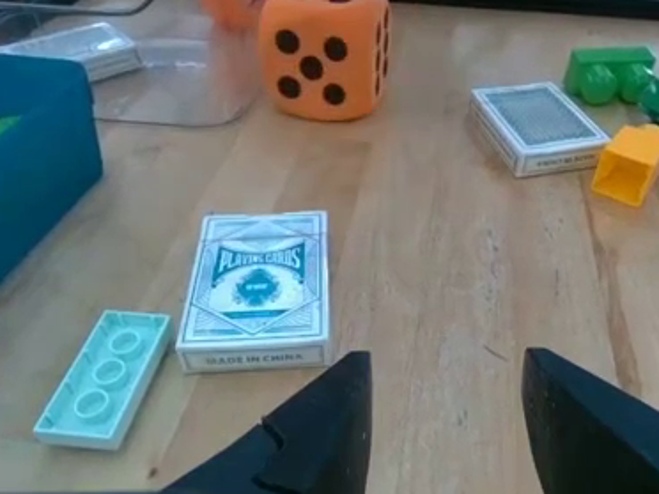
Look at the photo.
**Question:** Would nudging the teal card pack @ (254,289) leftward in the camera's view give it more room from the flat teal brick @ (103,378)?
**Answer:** No.

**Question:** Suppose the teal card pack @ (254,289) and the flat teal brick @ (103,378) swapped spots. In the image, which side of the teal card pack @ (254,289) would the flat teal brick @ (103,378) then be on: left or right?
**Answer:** Right.

